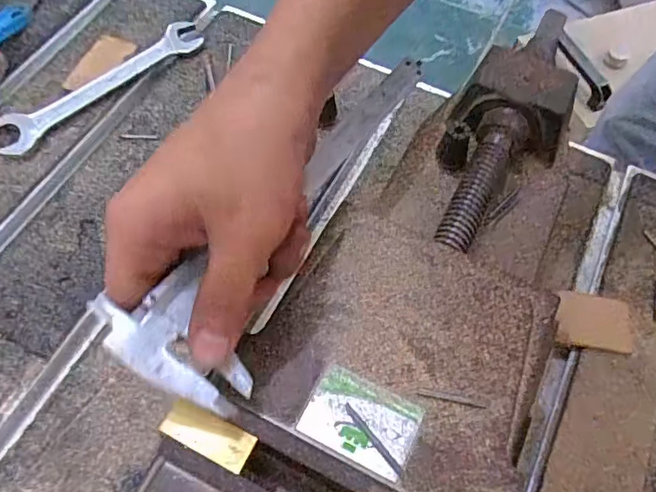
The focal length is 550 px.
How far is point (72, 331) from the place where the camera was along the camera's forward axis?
14.92 inches

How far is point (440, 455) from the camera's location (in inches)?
9.67

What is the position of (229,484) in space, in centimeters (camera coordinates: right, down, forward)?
(-4.2, 10.1, 23.7)

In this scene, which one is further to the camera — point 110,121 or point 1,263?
point 110,121

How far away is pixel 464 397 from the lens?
0.844ft

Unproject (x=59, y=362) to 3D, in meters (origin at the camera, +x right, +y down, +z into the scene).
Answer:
(-0.177, 0.077, 0.370)

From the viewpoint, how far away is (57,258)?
1.326 feet

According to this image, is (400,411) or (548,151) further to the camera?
(548,151)

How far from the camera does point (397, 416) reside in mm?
253

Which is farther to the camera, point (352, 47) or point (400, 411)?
point (352, 47)

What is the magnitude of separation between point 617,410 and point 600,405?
0.43 inches

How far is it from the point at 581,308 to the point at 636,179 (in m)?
0.139

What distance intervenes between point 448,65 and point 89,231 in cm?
137.0

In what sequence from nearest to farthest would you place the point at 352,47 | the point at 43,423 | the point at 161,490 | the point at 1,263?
the point at 161,490 → the point at 352,47 → the point at 43,423 → the point at 1,263

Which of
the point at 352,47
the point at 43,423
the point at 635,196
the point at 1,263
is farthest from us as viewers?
the point at 635,196

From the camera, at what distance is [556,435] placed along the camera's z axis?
13.90 inches

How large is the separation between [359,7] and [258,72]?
0.085 metres

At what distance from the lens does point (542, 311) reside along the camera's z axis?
0.919 feet

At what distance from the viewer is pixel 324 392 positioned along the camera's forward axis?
0.843 ft

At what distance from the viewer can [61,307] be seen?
0.386m

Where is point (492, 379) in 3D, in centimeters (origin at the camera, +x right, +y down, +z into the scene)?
(7.8, 6.3, 26.1)

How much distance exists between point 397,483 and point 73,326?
25.2 cm
